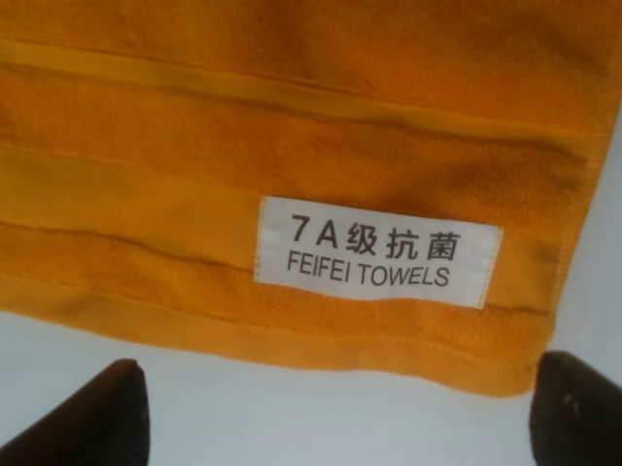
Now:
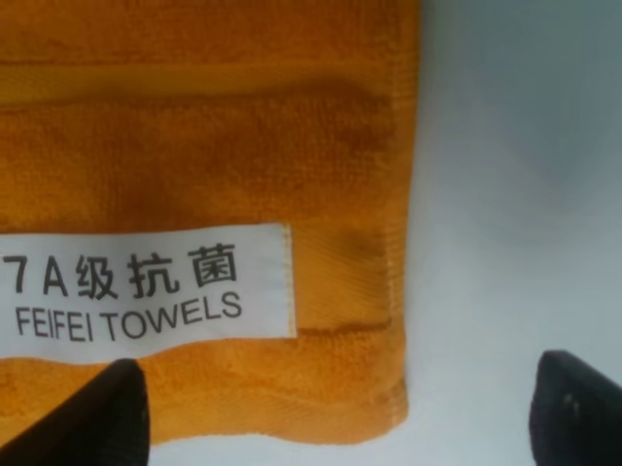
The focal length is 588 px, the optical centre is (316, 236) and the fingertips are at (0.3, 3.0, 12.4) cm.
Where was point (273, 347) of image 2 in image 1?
[462, 313]
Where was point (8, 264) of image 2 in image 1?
[294, 220]
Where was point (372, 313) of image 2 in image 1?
[541, 302]
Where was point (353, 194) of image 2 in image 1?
[552, 217]
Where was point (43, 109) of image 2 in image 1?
[347, 123]
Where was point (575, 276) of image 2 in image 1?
out of view
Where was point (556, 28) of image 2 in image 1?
out of view
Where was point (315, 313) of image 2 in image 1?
[501, 294]
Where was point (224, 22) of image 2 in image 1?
[489, 91]
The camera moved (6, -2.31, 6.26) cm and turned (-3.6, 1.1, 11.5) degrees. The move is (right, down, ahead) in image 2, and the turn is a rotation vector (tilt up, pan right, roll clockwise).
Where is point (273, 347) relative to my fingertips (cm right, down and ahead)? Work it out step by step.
Same point in image 1: (462, 313)
Lens distortion: small
Without the rotation = (462, 313) rotated by (3.6, -1.1, -11.5) degrees = (458, 246)
Disparity in x = 458 - 273 = 185 px
Pixels from centre = 458 - 316 = 142 px
Depth = (focal length * move right - pixels from centre * move ahead) / disparity = (588 * 6 - 142 * 6.26) / 185 = (3528 - 888.92) / 185 = 2639.08 / 185 = 14.3 cm
Right of the camera = (x - centre x) * depth / focal length = (273 - 316) * 14.3 / 588 = -1.0 cm
Down from the camera = (y - centre y) * depth / focal length = (347 - 236) * 14.3 / 588 = 2.7 cm
From the fingertips = (right, down, depth) - fingertips = (-1.0, 2.7, 14.3) - (0.3, 3.0, 12.4) = (-1.3, -0.3, 1.9) cm
Between the fingers? no
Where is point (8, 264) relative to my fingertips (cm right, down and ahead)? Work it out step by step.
Same point in image 1: (294, 220)
Lens distortion: small
Without the rotation = (294, 220) rotated by (3.6, -1.1, -11.5) degrees = (276, 189)
Disparity in x = 276 - 8 = 268 px
Pixels from centre = 276 - 316 = -40 px
Depth = (focal length * move right - pixels from centre * move ahead) / disparity = (588 * 6 - (-40) * 6.26) / 268 = (3528 - (-250.4)) / 268 = 3778.4 / 268 = 14.1 cm
Right of the camera = (x - centre x) * depth / focal length = (8 - 316) * 14.1 / 588 = -7.4 cm
Down from the camera = (y - centre y) * depth / focal length = (264 - 236) * 14.1 / 588 = 0.7 cm
From the fingertips = (right, down, depth) - fingertips = (-7.4, 0.7, 14.1) - (0.3, 3.0, 12.4) = (-7.7, -2.3, 1.7) cm
Between the fingers? no
